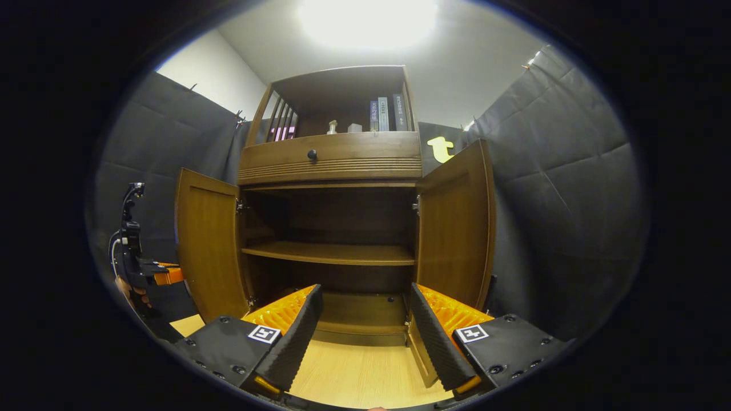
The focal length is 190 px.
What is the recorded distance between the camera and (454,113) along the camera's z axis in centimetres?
123.0

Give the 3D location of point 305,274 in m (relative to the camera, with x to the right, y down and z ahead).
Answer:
(-0.288, 0.347, 0.774)

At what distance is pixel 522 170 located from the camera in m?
0.619

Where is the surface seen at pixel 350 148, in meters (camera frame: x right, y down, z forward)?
(-0.044, -0.183, 0.457)

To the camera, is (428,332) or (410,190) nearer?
(428,332)

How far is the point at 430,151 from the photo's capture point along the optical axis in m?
1.212

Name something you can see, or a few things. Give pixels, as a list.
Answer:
- table (360, 377)

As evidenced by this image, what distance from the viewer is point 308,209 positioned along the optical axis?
786 millimetres

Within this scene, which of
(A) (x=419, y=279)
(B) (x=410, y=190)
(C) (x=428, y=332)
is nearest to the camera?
(C) (x=428, y=332)

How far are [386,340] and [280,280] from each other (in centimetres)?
50.8

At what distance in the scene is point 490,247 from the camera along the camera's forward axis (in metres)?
0.152

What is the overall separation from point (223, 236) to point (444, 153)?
137.9 centimetres

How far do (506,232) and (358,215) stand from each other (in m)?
0.766

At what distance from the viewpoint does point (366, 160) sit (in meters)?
0.449

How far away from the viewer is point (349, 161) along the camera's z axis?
1.483 ft

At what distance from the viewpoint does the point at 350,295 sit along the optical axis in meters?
0.730

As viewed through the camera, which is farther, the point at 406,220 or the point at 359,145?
the point at 406,220

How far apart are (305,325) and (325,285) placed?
767 mm
